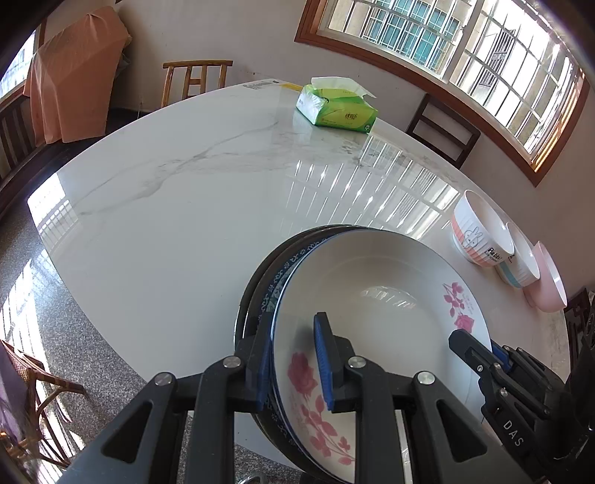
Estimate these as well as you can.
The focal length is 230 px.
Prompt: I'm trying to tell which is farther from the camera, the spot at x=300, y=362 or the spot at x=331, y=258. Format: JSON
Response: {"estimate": "spot at x=331, y=258"}

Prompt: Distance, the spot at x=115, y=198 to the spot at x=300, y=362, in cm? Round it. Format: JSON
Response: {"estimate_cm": 23}

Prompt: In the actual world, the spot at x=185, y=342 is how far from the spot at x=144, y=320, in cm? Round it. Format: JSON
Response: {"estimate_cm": 4}

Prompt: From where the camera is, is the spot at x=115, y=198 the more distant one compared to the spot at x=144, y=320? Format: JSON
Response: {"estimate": true}

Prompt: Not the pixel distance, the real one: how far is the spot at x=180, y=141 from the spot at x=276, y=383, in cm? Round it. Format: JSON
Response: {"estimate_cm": 31}

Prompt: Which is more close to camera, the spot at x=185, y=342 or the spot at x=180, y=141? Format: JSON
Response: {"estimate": "spot at x=185, y=342"}

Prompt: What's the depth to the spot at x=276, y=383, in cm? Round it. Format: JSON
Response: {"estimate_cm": 9}

